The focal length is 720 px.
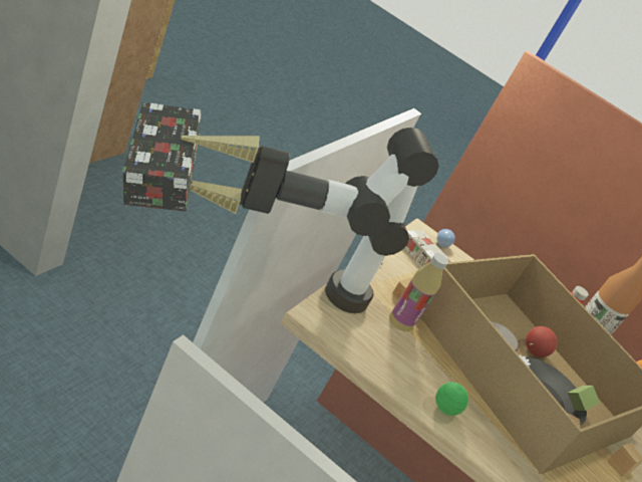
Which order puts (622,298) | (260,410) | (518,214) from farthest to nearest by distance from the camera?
(518,214) → (622,298) → (260,410)

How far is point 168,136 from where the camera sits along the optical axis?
109.4 centimetres

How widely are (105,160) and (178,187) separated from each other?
1.93 m

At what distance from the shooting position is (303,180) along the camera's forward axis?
1140 mm

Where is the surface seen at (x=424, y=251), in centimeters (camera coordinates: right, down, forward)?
(22.5, 2.3, 155.7)

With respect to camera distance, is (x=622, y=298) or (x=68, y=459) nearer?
(x=622, y=298)

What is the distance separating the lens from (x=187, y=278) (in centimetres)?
250.5

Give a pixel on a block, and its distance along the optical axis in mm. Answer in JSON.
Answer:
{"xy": [584, 398], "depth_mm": 1335}

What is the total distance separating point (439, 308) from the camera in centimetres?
138.3

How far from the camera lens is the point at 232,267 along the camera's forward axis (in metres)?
1.30

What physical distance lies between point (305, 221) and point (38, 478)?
93.6 cm

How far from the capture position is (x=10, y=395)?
1.90 metres

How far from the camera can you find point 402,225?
4.105ft

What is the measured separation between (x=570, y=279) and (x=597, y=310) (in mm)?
269

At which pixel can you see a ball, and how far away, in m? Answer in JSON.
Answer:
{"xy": [451, 399], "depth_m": 1.205}

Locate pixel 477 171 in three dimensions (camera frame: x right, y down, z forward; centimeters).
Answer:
(38.6, -17.2, 176.2)

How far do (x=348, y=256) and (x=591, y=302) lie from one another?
1.57 meters

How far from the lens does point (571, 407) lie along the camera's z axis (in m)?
1.37

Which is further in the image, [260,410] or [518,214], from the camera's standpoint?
[518,214]
